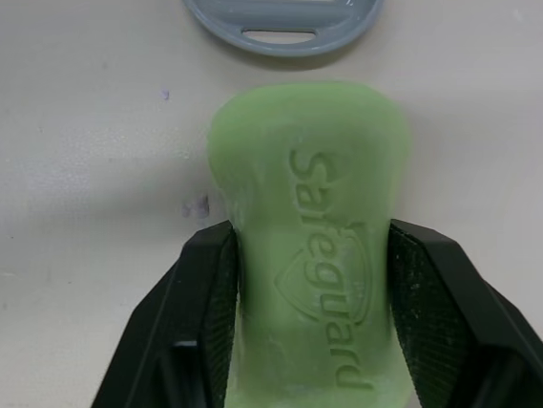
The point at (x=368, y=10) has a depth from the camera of 4.1 inches.
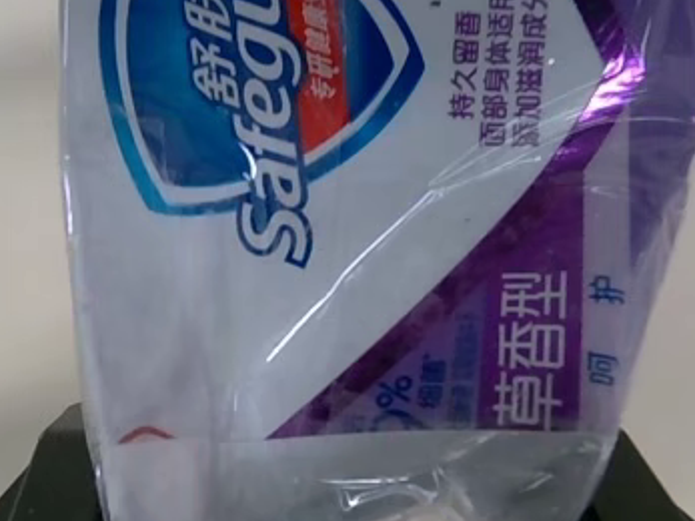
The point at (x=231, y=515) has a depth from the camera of 2.5 inches.
